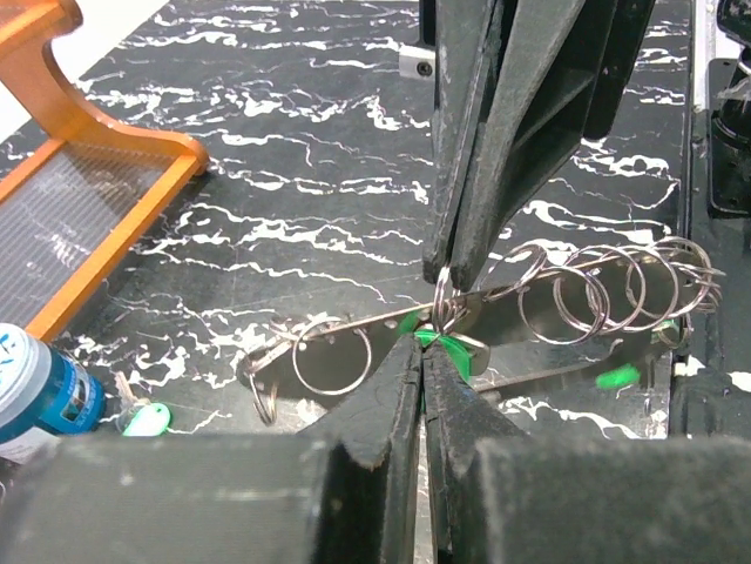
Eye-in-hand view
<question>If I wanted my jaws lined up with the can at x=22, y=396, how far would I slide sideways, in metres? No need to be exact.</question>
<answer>left by 0.23 metres</answer>
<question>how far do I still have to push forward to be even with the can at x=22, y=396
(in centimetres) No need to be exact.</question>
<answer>5 centimetres</answer>
